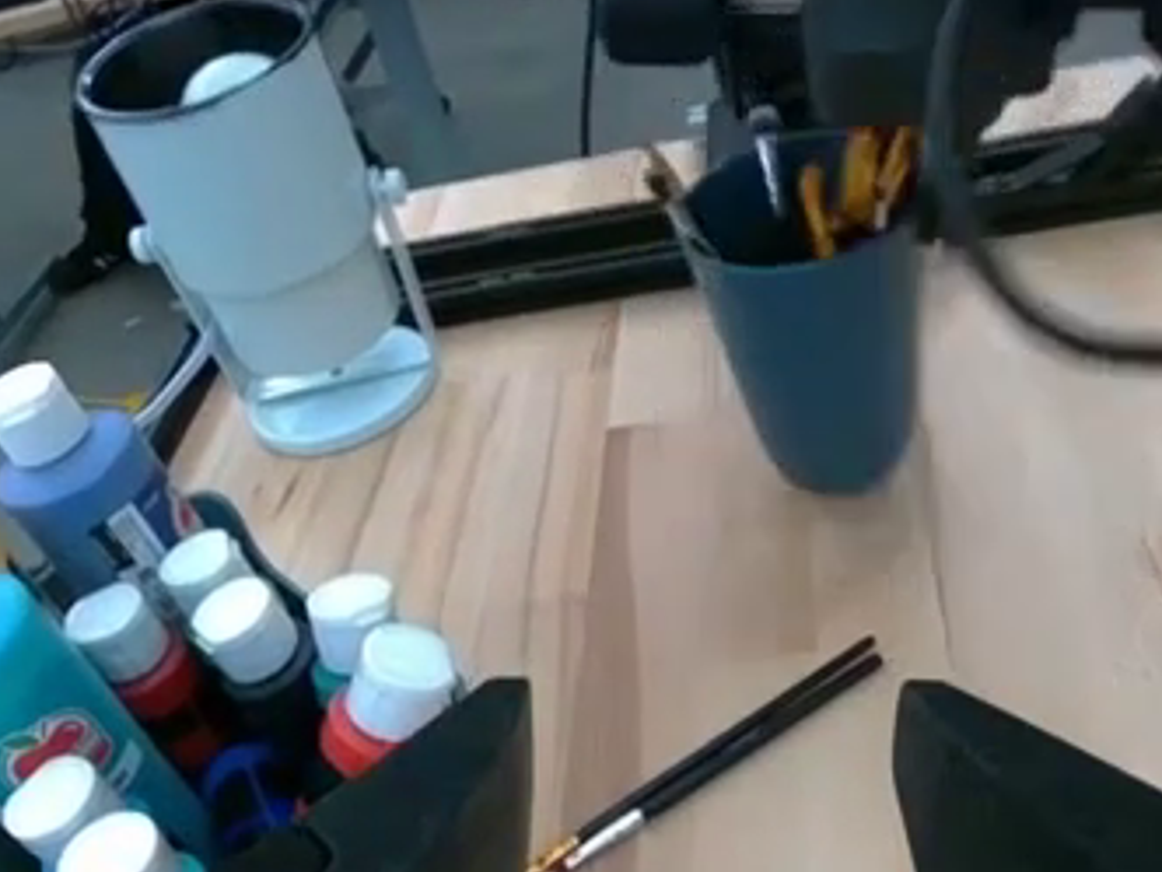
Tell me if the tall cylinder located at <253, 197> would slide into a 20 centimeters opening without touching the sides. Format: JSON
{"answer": true}
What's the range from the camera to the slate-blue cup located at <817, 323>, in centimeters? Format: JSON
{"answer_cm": 39.0}
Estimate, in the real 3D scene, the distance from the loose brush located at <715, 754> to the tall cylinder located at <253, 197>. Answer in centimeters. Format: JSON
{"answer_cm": 31.3}
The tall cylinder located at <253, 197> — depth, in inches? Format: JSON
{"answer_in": 19.5}
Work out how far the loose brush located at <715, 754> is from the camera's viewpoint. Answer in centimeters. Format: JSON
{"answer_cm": 39.8}
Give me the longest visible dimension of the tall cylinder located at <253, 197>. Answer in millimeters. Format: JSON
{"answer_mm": 218}
